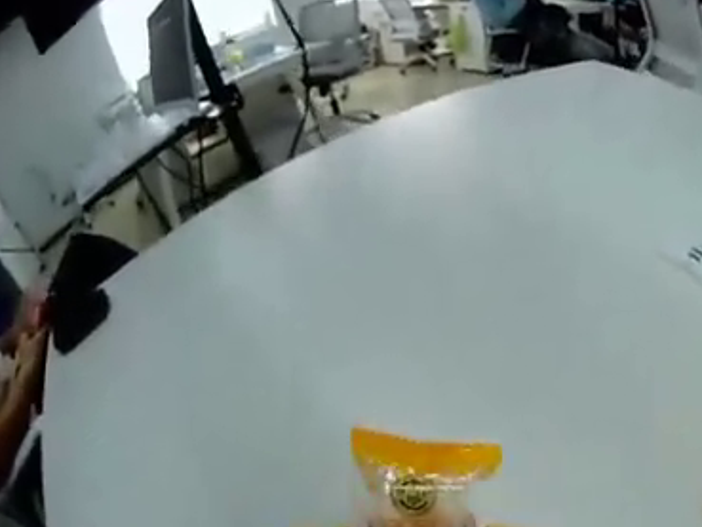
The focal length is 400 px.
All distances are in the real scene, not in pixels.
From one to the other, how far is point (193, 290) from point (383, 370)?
24.0 centimetres

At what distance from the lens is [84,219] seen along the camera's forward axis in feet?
11.428

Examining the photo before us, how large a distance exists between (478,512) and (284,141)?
254.8 centimetres

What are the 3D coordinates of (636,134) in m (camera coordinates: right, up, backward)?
(0.374, 0.202, -0.433)

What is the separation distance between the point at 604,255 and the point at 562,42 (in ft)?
6.742

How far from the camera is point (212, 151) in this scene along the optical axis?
346.2cm

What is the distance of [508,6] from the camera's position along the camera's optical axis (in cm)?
173.9

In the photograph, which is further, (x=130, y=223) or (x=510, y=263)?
(x=130, y=223)

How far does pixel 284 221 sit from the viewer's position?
1.455 feet

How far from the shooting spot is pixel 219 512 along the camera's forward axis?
0.678ft

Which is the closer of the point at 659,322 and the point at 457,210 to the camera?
the point at 659,322

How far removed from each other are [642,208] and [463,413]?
277mm

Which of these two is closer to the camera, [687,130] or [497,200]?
[497,200]

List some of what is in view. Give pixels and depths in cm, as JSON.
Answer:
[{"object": "white table", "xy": [430, 253], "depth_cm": 33.1}, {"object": "yellow snack packet", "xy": [417, 516], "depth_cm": 10.1}]

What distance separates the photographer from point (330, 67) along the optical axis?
2359 mm

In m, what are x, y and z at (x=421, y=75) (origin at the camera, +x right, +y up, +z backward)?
(0.613, 1.911, -3.678)

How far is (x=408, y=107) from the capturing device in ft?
9.520

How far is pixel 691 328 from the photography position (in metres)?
0.204
